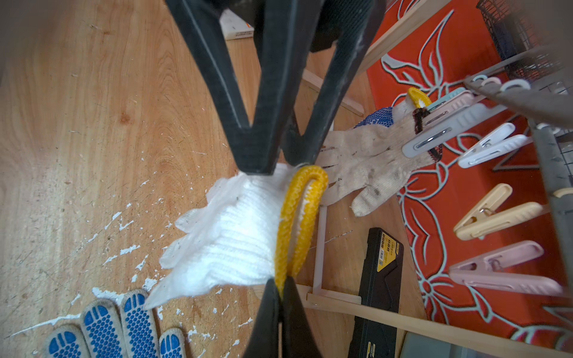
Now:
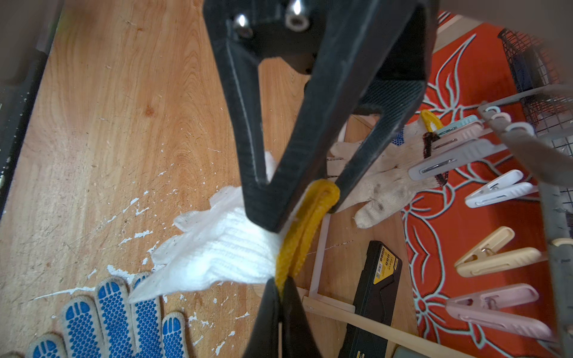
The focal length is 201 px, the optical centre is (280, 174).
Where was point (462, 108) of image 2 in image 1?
[447, 85]
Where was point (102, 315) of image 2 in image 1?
[91, 343]
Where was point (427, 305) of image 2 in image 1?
[432, 286]
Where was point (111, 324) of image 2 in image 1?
[102, 351]
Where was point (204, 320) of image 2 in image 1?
[205, 333]
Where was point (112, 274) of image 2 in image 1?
[99, 297]
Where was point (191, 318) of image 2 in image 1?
[190, 332]
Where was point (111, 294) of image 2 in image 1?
[99, 318]
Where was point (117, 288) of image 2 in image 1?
[105, 311]
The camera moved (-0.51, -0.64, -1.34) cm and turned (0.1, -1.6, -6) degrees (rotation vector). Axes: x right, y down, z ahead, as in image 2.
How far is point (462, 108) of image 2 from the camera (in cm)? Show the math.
Match in image 1: (447, 85)
Lens distortion: small, but non-square pixels can throw off triangulation
Estimated depth ≈ 47.4 cm
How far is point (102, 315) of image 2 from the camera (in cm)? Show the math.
Match in image 1: (91, 343)
Lens distortion: small, but non-square pixels can throw off triangulation
Estimated depth ≈ 23.0 cm
